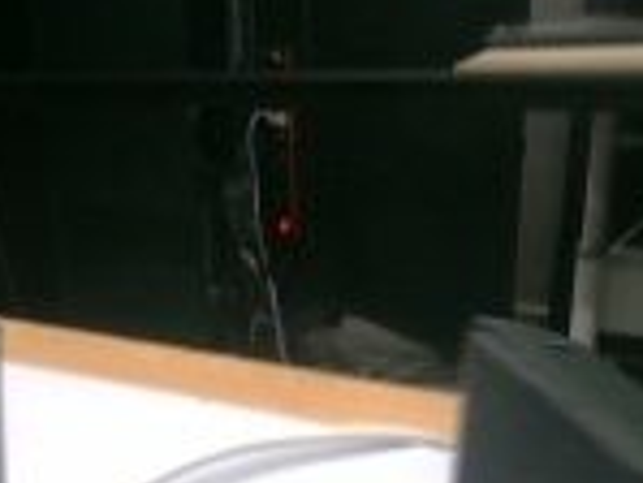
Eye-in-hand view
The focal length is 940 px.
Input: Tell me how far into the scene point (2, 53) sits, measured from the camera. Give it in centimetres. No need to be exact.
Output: Roughly 153 centimetres
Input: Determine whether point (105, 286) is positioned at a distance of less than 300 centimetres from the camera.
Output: Yes
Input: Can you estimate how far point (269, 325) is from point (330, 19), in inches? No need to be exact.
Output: Roughly 28 inches
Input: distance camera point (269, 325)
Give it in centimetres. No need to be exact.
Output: Roughly 222 centimetres
